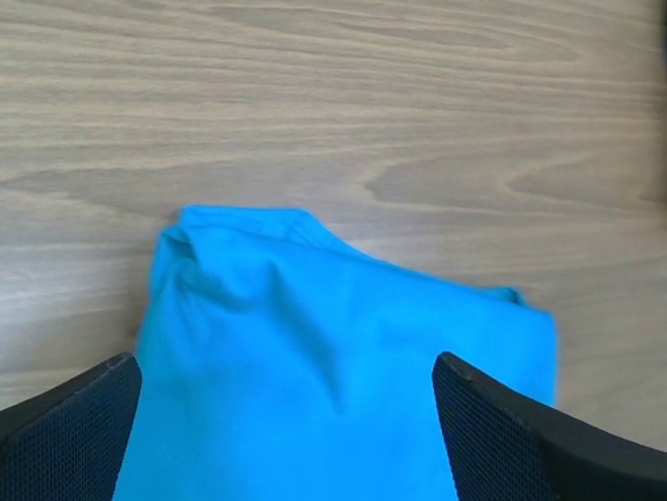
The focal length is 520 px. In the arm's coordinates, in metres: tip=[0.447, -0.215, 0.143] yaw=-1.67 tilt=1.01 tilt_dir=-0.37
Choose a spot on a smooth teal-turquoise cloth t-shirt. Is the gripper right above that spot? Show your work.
Smooth teal-turquoise cloth t-shirt: pixel (285, 484)
Going straight down, the gripper lands at: (214, 357)
Offset right in the picture: about 0.035 m
Offset up in the picture: about -0.059 m
Picture right, in the arm's axes = (cos(yaw), sin(yaw)) = (cos(-1.67), sin(-1.67)) = (-0.099, -0.995)
Picture up, in the arm's axes = (-sin(yaw), cos(yaw)) = (0.995, -0.099)
Move = offset right * picture right + offset up * picture up = 0.035 * (-0.099, -0.995) + (-0.059) * (0.995, -0.099) = (-0.062, -0.029) m
Target = tip + move = (0.447, -0.215) + (-0.062, -0.029) = (0.385, -0.244) m
Distance to move = sqrt((-0.062)^2 + (-0.029)^2) = 0.068 m
Lined up (within 0.02 m)? 0.068 >= 0.02, so no
